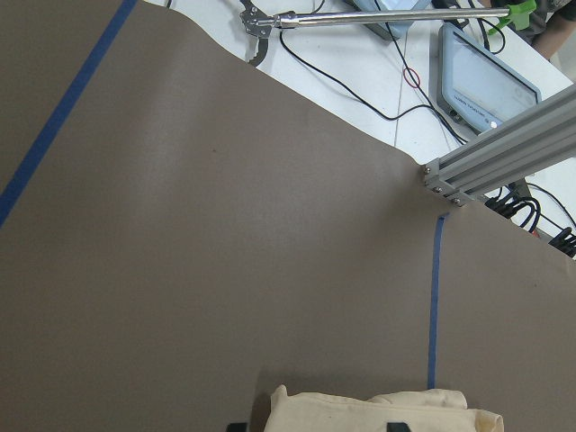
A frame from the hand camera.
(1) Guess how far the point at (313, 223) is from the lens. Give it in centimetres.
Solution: Roughly 40.8 centimetres.
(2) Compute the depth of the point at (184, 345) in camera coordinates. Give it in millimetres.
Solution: Roughly 311 millimetres.
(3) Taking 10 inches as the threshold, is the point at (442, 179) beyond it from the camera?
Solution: Yes.
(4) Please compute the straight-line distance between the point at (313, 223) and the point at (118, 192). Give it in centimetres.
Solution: Roughly 17.9 centimetres.
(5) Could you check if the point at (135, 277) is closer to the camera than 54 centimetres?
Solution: Yes.
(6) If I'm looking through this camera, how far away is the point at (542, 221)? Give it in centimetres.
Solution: Roughly 80.1 centimetres.
